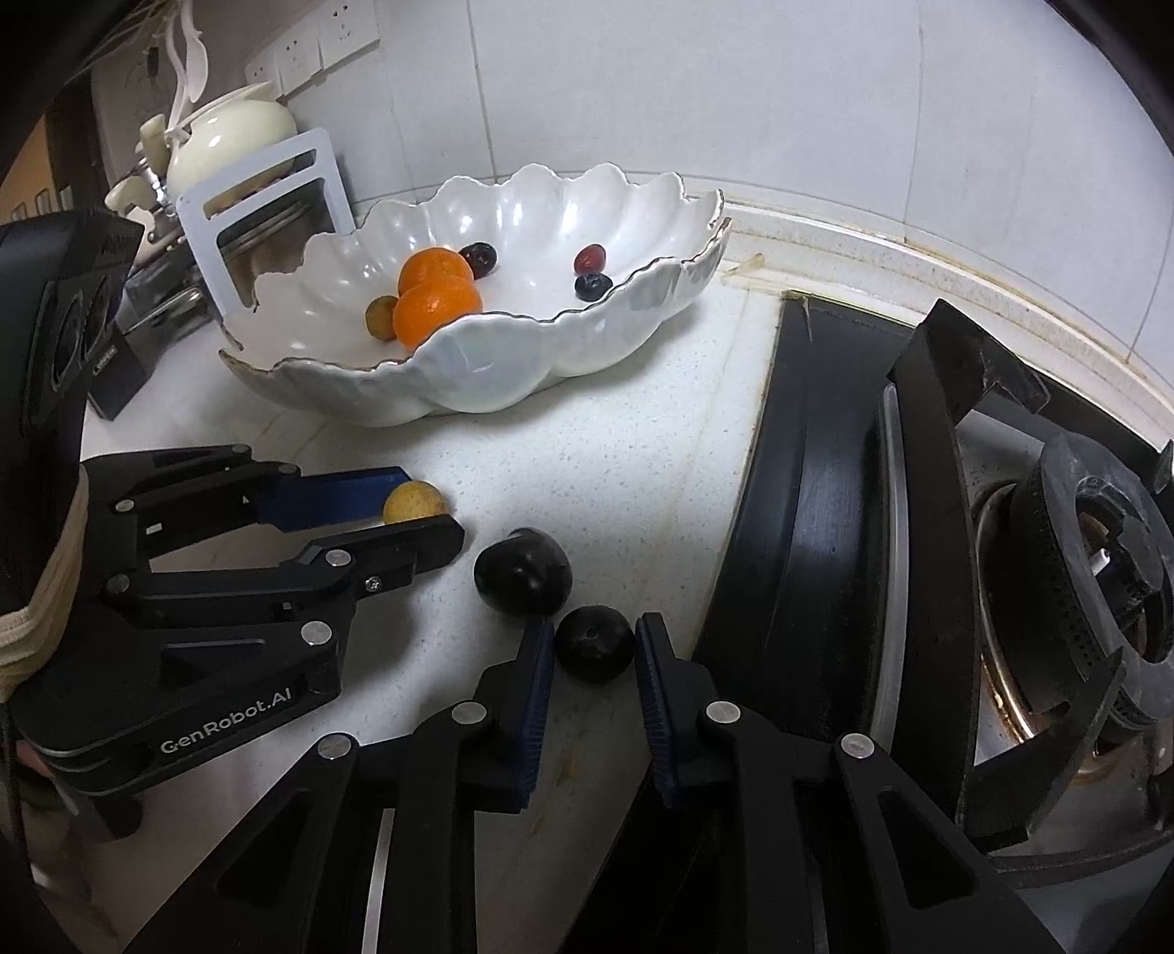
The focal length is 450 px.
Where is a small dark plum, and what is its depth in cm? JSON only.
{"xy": [595, 644], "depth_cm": 11.7}
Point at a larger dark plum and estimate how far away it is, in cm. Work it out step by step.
Location: (523, 571)
Opposite edges: (473, 568), (571, 574)
Span in pixels = sqrt((571 - 473)**2 + (574 - 568)**2) = 98 px
Real span ~ 2.9 cm
Depth = focal length * real span / span in pixels = 450 * 2.9 / 98 = 13.3 cm
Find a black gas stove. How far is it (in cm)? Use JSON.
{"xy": [954, 514], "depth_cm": 9.1}
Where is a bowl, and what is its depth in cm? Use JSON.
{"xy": [646, 293], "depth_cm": 13.8}
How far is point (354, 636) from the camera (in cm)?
13.6
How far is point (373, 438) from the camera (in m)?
0.20
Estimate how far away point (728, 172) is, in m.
0.26
